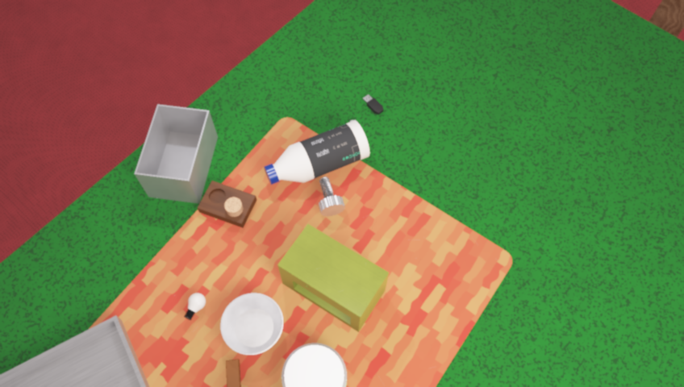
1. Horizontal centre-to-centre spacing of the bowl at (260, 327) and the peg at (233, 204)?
18.1 cm
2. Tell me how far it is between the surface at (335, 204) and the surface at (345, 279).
13.6 cm
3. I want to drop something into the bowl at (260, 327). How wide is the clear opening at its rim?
8.2 cm
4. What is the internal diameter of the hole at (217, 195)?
2.5 cm
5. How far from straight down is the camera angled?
27°
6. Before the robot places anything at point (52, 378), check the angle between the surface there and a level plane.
0°
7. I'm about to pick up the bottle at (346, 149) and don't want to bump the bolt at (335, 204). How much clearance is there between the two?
0.5 cm
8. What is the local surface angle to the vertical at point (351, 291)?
90°
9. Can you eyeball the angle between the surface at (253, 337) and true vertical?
90°
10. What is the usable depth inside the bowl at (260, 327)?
2.3 cm
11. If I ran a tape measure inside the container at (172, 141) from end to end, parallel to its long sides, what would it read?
11.8 cm
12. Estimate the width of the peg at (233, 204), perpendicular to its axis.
2.5 cm
